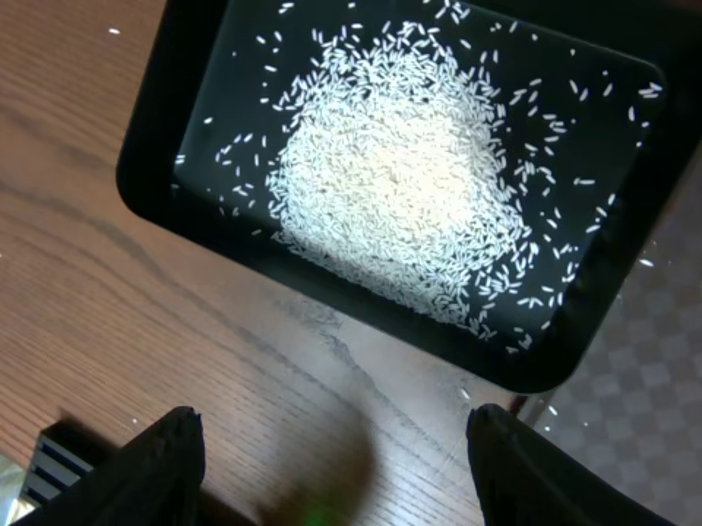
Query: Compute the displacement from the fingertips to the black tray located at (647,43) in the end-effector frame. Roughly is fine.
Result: 15 cm right, 7 cm up and 18 cm forward.
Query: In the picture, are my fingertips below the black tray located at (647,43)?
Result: Yes.
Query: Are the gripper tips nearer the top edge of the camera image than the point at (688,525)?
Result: Yes.
